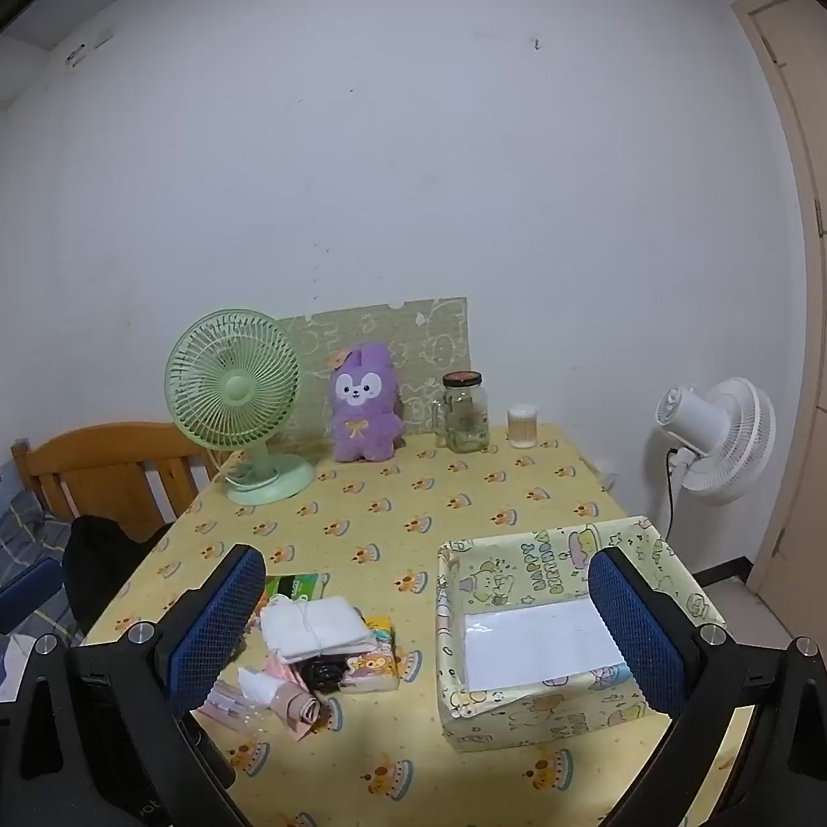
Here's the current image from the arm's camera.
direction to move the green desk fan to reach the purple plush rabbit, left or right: right
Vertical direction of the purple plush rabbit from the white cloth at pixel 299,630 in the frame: up
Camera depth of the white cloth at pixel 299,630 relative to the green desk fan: closer.
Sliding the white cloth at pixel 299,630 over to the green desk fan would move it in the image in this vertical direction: up.
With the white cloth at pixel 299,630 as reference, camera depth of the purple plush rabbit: farther.
